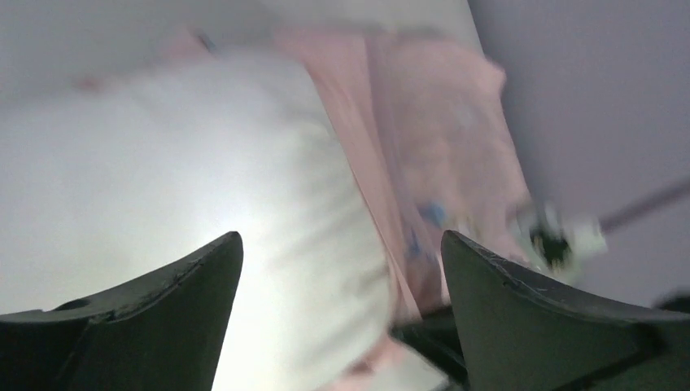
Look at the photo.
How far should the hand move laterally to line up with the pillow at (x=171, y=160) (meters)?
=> left 0.118 m
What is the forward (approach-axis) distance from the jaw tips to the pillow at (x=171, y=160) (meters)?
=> 0.089 m
